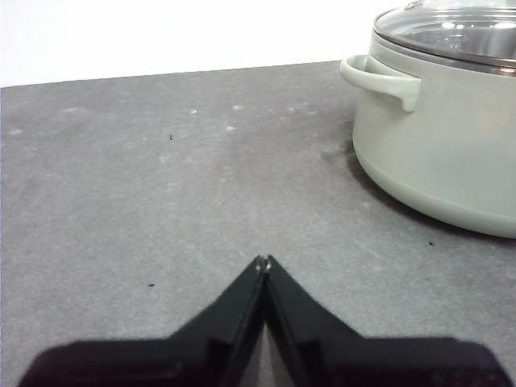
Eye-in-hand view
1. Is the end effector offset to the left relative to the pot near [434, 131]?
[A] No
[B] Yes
B
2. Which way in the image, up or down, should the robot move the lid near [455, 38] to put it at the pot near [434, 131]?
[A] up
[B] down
B
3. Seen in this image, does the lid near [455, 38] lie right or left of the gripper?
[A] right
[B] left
A
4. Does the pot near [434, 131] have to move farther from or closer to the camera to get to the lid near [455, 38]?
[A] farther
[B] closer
A
